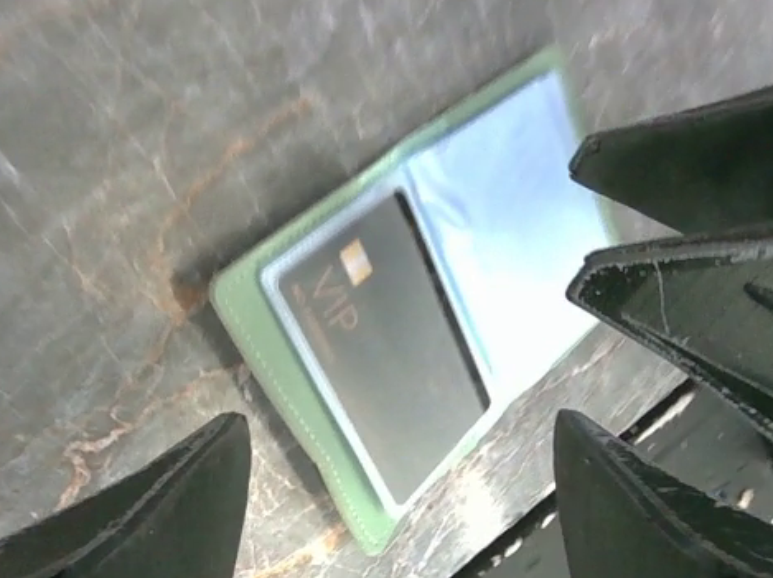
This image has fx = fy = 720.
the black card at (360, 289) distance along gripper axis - 3 in
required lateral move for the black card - left
